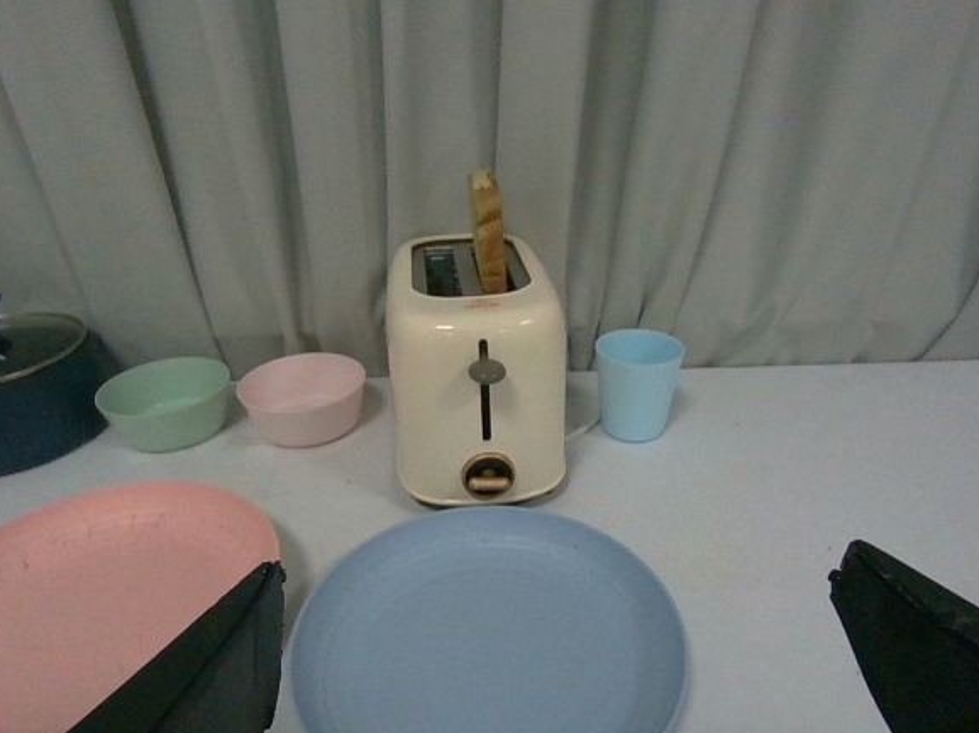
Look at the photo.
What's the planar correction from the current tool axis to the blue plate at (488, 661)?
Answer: left by 2 millimetres and down by 253 millimetres
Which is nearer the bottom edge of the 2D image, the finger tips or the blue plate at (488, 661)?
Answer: the blue plate at (488, 661)
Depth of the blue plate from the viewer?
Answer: 395 millimetres
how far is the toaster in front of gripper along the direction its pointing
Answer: 336 millimetres
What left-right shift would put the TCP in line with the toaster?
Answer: left by 8 millimetres
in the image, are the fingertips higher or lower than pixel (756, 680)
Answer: higher
